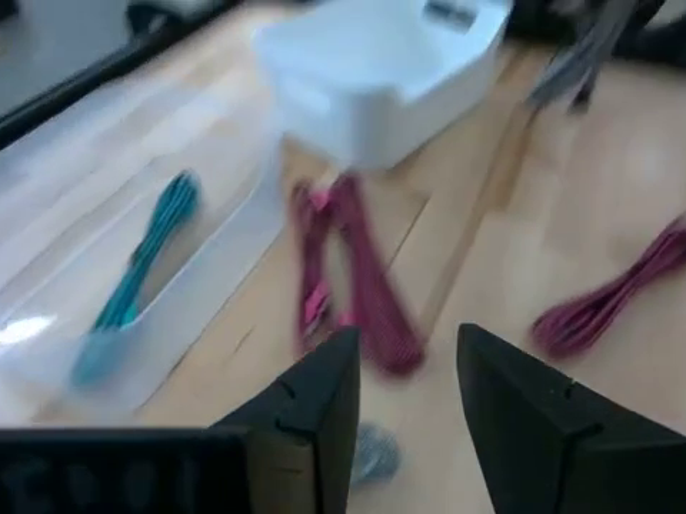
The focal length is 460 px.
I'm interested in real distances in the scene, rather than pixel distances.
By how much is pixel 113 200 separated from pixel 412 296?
245 millimetres

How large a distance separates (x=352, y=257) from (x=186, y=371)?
4.84 inches

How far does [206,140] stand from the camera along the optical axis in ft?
1.38

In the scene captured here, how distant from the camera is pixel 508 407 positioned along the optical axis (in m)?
0.07

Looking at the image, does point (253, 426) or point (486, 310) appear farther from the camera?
point (486, 310)

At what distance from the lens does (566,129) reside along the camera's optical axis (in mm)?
414

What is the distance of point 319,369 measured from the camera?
0.08 m

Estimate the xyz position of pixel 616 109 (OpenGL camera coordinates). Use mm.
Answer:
(265, 143, -433)

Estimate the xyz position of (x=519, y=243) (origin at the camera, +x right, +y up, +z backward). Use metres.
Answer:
(0.126, 0.010, -0.324)

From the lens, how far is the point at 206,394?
25.9 centimetres

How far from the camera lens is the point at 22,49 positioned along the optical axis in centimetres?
251.7

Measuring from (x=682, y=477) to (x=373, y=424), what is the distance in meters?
0.22

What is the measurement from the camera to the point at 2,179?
0.39 meters

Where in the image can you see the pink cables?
(355, 286)

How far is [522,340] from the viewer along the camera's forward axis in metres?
0.27

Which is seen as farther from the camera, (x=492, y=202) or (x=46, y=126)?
(x=46, y=126)

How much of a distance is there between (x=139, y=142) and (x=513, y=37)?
421mm

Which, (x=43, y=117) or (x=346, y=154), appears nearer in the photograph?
(x=346, y=154)
